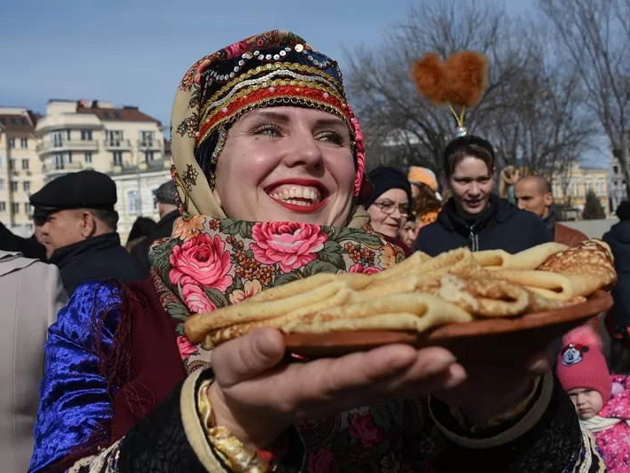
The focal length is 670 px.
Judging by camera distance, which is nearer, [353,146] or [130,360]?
[130,360]

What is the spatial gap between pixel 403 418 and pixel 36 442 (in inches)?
34.9

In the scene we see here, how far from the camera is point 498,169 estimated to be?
24.3 meters

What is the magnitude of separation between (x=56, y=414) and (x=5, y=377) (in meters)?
1.09

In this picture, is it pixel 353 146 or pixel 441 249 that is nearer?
pixel 353 146

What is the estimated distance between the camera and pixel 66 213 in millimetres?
4493

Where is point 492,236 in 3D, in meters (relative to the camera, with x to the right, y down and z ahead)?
(1.23, 0.00, 4.60)

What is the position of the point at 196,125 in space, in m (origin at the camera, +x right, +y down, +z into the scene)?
(-0.35, -0.33, 2.01)

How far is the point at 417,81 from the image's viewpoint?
665 centimetres

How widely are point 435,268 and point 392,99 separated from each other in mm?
22984

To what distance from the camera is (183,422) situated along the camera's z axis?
1.17 metres

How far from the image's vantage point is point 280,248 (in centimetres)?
178

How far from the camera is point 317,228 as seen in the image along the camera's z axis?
1824 mm

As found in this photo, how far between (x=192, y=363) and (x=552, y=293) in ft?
3.03

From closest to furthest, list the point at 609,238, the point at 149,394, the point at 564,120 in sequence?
the point at 149,394, the point at 609,238, the point at 564,120

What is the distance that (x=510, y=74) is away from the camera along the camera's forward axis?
21.7 metres

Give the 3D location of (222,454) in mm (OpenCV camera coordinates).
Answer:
(-159, 374, 1147)

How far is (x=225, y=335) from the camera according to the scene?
3.60 ft

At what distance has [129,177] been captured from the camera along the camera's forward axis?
3045 inches

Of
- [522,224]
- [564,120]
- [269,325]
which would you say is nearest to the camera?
[269,325]

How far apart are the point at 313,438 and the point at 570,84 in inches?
925

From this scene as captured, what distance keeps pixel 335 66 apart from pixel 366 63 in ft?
72.6
